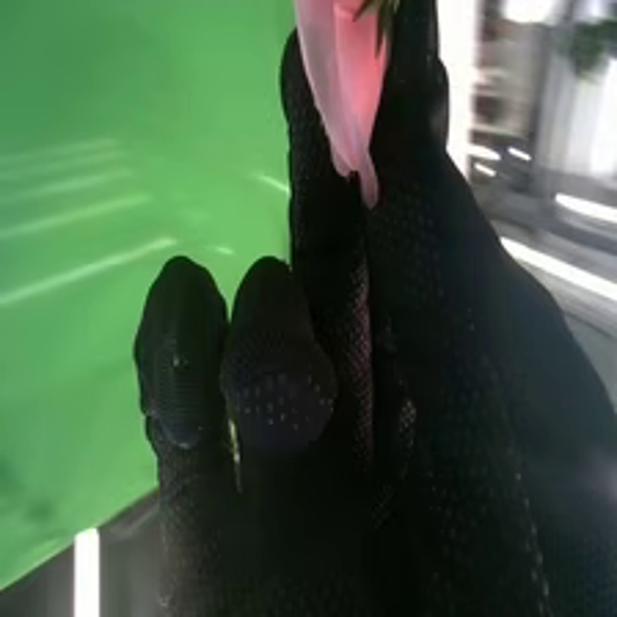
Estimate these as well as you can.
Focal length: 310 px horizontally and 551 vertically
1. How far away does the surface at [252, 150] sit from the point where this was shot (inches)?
46.0 in
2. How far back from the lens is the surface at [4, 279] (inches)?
35.7 in
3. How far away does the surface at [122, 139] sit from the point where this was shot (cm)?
97.3 cm
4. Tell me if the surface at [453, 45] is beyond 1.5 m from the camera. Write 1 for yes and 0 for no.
1
